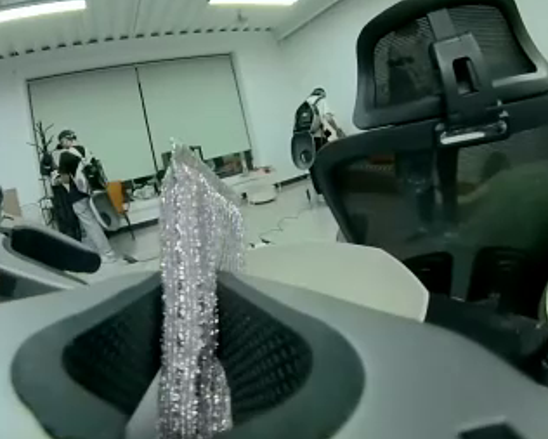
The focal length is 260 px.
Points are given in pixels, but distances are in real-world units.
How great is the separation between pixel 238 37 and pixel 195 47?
0.85m

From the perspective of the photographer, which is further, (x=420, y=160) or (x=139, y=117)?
(x=139, y=117)

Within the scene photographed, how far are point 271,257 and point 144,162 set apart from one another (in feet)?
12.53

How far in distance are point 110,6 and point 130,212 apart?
9.255 feet

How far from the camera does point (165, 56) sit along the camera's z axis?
10.836 ft

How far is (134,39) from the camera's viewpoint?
293.1 cm

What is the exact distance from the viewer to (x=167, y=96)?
140.28 inches

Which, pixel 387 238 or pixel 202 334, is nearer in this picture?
pixel 202 334

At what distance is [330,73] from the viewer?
12.618 ft

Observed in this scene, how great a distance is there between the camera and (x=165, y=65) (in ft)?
11.14

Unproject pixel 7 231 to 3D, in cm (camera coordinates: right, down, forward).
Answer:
(-22.4, 2.8, 15.8)

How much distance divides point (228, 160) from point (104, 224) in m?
2.49

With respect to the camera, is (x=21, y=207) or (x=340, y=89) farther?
(x=340, y=89)

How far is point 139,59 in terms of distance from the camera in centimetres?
309.0

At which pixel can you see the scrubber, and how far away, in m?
(188,280), 0.095 m

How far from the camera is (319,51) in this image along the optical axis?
12.434 ft

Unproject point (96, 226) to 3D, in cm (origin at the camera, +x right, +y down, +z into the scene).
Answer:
(-185.0, 16.7, 240.5)

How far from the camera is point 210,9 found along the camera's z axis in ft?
9.14
